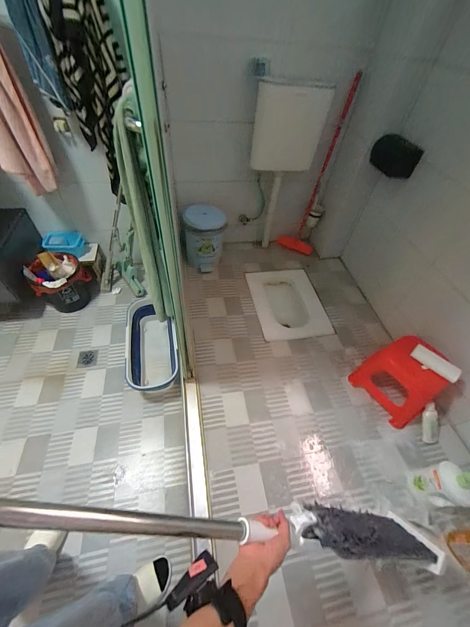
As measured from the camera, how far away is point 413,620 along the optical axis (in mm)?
787

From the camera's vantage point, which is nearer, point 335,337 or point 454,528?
point 454,528

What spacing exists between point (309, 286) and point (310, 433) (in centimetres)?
93.1

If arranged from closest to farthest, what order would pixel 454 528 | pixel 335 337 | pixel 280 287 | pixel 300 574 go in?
pixel 300 574 → pixel 454 528 → pixel 335 337 → pixel 280 287

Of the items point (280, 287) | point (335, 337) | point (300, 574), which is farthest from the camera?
point (280, 287)

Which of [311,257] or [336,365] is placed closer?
[336,365]

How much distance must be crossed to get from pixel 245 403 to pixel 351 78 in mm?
1686

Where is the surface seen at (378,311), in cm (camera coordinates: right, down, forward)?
(86.4, -1.2, 155.8)

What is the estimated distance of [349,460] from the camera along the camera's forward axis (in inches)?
42.10

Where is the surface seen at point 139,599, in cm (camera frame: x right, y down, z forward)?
(-28.6, 86.0, 77.9)

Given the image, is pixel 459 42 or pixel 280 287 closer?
pixel 459 42

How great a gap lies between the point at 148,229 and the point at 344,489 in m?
1.283

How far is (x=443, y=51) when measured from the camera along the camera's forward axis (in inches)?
40.57

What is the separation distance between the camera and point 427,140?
1189 millimetres

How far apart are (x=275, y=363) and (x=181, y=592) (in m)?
1.032

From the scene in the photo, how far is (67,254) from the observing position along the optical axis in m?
1.537

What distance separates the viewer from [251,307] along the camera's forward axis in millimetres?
1546

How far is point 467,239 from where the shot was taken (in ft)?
4.114

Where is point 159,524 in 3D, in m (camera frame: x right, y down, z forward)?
(-0.103, 0.289, 0.355)

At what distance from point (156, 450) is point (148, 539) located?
297 millimetres

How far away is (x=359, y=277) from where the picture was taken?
1.676 m

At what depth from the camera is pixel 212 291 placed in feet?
5.160

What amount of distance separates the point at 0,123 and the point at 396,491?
2.166 m
